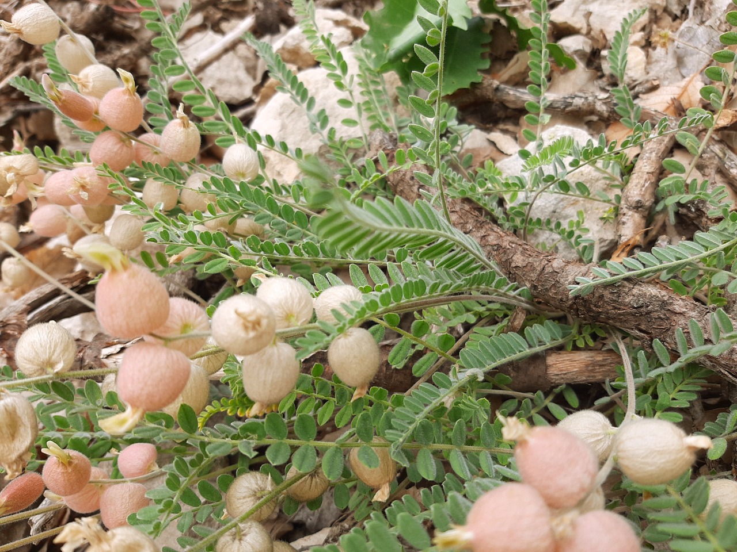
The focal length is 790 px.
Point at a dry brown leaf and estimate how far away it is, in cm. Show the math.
Location: (674, 96)
Opposite edges: (641, 105), (702, 84)
Span in pixels = sqrt((702 - 641)**2 + (105 - 84)**2) = 65 px
Physical span ~ 3.3 cm
Distance from the camera = focal length * physical span / span in pixels = 790 * 3.3 / 65 = 40.1 cm
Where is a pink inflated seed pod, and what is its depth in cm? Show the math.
Location: (552, 462)
Opposite edges: (500, 416), (588, 492)
Span in pixels = sqrt((588 - 500)**2 + (492 - 416)**2) = 116 px
Physical span ~ 2.9 cm
Distance from the camera = focal length * physical span / span in pixels = 790 * 2.9 / 116 = 19.8 cm
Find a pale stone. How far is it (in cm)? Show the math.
Location: (566, 203)
Opposite edges: (542, 133), (600, 249)
Span in pixels = sqrt((600 - 542)**2 + (249 - 133)**2) = 130 px
Physical span ~ 6.3 cm
Distance from the camera = focal length * physical span / span in pixels = 790 * 6.3 / 130 = 38.3 cm
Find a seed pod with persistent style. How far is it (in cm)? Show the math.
Location: (378, 472)
Opposite edges: (372, 440), (387, 497)
Span in pixels = sqrt((387 - 372)**2 + (497 - 440)**2) = 59 px
Physical span ~ 2.0 cm
Distance from the camera = focal length * physical span / span in pixels = 790 * 2.0 / 59 = 26.8 cm
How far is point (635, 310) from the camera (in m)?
0.29
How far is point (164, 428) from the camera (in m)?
0.26
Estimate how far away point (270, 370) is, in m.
0.23
